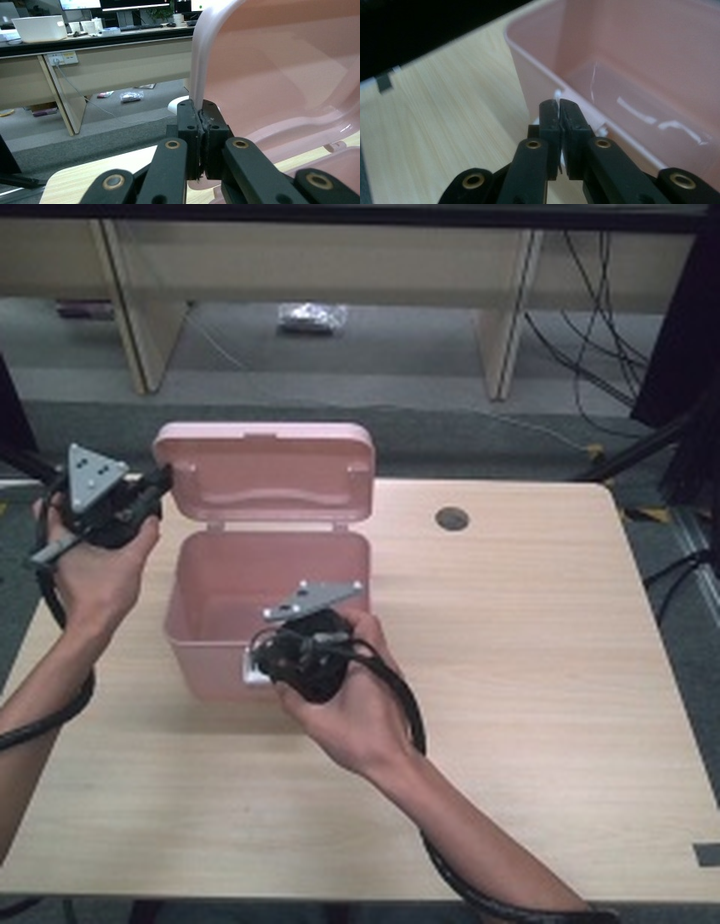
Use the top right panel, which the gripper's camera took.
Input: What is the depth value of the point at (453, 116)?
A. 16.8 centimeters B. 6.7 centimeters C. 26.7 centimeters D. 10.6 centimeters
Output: C
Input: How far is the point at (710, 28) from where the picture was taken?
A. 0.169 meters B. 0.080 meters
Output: A
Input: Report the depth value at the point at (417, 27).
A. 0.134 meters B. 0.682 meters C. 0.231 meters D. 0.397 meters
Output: D
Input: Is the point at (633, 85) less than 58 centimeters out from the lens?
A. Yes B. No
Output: A
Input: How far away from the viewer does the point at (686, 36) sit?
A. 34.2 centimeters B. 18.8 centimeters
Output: B
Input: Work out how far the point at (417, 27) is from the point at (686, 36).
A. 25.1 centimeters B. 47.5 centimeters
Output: B
